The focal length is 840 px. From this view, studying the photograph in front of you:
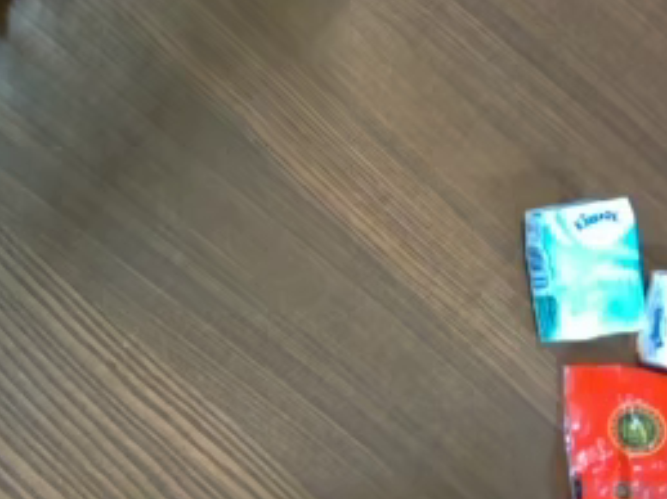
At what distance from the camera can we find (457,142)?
0.48 meters

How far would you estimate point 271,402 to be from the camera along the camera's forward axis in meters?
0.45

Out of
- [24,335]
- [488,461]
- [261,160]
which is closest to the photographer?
[24,335]

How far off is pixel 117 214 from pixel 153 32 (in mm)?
98

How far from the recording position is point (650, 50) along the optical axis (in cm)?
51.6

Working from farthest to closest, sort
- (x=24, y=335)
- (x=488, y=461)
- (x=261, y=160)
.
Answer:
(x=488, y=461) > (x=261, y=160) > (x=24, y=335)

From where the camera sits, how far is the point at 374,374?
1.518ft

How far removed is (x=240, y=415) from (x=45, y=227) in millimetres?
143

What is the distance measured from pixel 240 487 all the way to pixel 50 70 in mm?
240

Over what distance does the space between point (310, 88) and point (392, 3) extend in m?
0.07

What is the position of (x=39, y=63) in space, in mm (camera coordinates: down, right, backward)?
(-96, -151, -415)

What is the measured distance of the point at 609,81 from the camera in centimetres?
50.8

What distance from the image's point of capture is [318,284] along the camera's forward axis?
1.492 ft

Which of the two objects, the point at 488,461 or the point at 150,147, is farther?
the point at 488,461

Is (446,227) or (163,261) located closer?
(163,261)

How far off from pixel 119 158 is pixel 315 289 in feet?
0.41

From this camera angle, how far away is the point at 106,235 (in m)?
0.42

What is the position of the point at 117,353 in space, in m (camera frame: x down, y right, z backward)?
(0.054, -0.113, -0.422)

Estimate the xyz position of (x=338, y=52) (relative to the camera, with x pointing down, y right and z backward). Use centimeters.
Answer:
(-10.6, 0.0, -46.2)

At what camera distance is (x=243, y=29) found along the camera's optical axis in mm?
447

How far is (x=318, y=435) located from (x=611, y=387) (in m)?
0.17

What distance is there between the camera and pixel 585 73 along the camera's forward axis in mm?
504

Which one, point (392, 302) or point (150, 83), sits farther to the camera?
point (392, 302)
